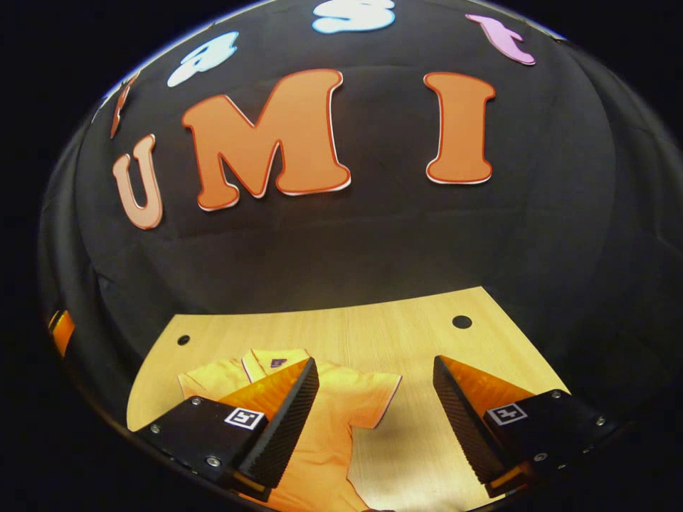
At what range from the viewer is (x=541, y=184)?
1.265ft

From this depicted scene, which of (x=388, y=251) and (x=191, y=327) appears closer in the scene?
(x=388, y=251)

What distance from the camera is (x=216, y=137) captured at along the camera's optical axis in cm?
36.3

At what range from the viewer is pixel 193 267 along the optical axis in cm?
56.1

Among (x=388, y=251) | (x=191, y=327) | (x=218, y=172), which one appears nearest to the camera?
(x=218, y=172)

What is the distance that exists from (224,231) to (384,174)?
1.271 ft

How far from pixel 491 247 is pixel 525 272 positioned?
0.204 m

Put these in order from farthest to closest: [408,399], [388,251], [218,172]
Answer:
1. [388,251]
2. [218,172]
3. [408,399]

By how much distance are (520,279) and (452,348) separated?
388mm

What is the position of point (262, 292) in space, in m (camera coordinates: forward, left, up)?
(0.606, 0.221, -0.113)

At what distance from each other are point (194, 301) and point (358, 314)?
0.543 m

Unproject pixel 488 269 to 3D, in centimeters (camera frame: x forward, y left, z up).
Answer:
(54.8, -41.0, -4.0)

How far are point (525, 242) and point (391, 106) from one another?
527 mm

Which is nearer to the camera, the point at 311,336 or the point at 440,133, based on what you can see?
the point at 440,133

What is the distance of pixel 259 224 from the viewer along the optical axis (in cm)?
48.7

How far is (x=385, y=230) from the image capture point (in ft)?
1.613

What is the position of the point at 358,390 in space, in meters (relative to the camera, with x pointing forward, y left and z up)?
(0.359, -0.023, -0.284)

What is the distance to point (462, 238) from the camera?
0.496 metres

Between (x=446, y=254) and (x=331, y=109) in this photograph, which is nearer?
(x=331, y=109)

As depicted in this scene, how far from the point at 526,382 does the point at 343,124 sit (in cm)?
66.8

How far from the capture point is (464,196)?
432 mm

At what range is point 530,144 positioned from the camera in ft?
1.091

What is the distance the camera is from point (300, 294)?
0.610 m
